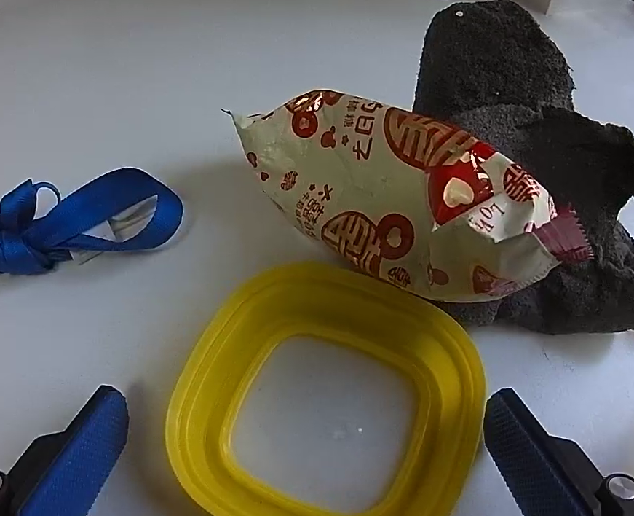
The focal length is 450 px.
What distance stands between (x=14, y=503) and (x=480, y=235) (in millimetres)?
103

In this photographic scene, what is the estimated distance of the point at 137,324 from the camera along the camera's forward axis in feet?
0.421

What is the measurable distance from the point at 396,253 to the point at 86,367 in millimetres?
96

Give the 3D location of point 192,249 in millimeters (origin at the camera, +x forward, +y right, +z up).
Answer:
(145, -41, 3)

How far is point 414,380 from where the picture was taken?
0.120 metres

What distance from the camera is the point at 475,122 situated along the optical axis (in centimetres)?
10.3

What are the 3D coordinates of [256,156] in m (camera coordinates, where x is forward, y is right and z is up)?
(0.137, -0.019, 0.032)

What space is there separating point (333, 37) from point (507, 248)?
0.197 m

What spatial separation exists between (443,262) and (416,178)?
22 mm

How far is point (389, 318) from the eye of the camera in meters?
0.120

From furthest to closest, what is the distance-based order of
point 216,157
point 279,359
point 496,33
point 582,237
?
point 216,157 > point 279,359 > point 496,33 > point 582,237

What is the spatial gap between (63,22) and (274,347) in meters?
0.292

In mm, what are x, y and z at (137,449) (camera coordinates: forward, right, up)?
(107, -49, -52)

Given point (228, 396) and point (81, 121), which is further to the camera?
point (81, 121)

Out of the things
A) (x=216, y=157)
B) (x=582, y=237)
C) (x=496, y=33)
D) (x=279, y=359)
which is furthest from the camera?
(x=216, y=157)

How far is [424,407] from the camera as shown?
0.377 feet

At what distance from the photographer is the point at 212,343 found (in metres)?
0.110

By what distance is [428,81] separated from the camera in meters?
0.116

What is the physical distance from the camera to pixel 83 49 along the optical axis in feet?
0.742

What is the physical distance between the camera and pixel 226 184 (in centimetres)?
16.3

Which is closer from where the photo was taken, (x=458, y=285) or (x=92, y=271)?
(x=458, y=285)

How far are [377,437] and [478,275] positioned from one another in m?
0.054

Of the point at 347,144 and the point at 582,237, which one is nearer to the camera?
the point at 582,237
